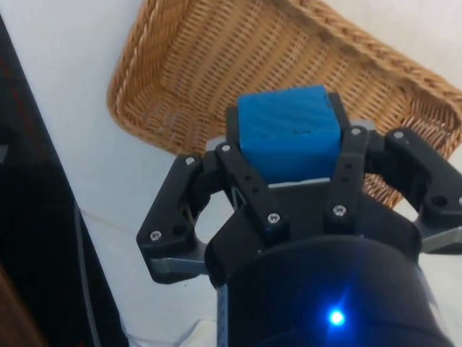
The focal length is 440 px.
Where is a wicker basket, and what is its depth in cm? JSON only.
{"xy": [188, 87], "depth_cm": 43.8}
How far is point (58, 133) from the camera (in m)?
0.510
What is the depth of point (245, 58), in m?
0.415
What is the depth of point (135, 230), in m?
0.605
